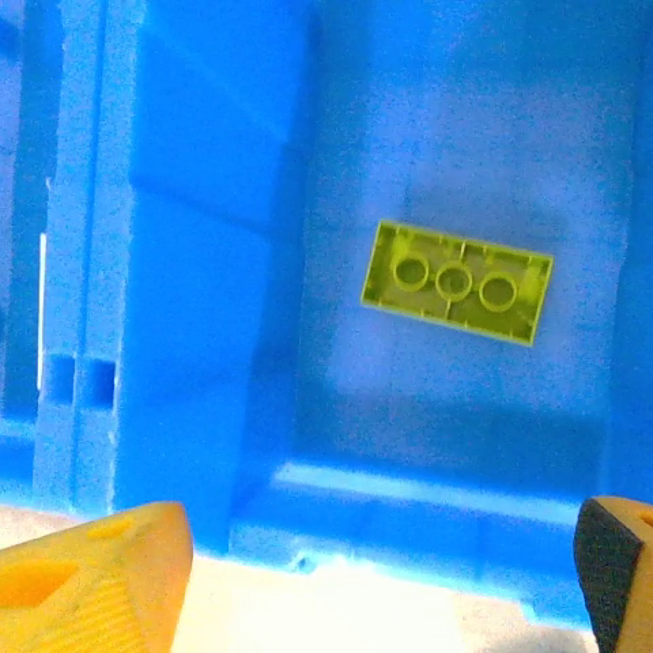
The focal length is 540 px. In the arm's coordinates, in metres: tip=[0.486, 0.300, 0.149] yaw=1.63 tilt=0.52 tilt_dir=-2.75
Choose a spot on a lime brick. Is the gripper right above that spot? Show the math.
Lime brick: pixel (455, 282)
Where the gripper would land: (439, 425)
Error right in the image ≈ 0.008 m
Error up in the image ≈ 0.055 m
Image right, in the arm's axes = (cos(yaw), sin(yaw)) = (cos(1.63), sin(1.63)) = (-0.059, 0.998)
Image up, in the arm's axes = (-sin(yaw), cos(yaw)) = (-0.998, -0.059)
Move = error right * image right + error up * image up = 0.008 * (-0.059, 0.998) + 0.055 * (-0.998, -0.059) = (-0.055, 0.005) m
Goal = tip + move = (0.486, 0.300) + (-0.055, 0.005) = (0.431, 0.305) m
Length of the move = sqrt((-0.055)^2 + 0.005^2) = 0.055 m
Lined up (within 0.02 m)? 0.055 >= 0.02, so no
